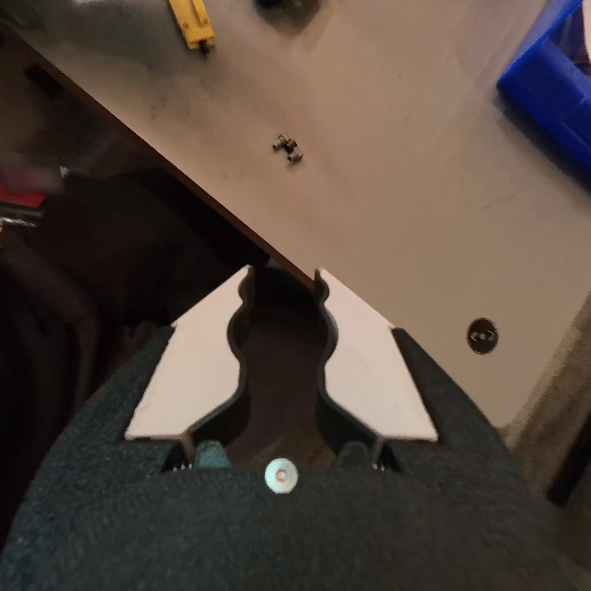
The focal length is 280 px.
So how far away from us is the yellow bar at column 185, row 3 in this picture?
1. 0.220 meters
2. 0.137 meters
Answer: 1
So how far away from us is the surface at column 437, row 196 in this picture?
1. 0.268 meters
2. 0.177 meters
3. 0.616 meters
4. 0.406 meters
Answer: 1
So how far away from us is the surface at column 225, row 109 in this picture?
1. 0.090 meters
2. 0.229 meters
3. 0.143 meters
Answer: 2
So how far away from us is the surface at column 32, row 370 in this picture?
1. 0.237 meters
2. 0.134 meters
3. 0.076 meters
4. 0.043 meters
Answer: 1
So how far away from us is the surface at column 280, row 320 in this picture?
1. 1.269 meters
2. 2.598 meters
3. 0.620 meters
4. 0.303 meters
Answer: 4
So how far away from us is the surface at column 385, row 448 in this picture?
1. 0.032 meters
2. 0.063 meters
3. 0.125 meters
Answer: 2
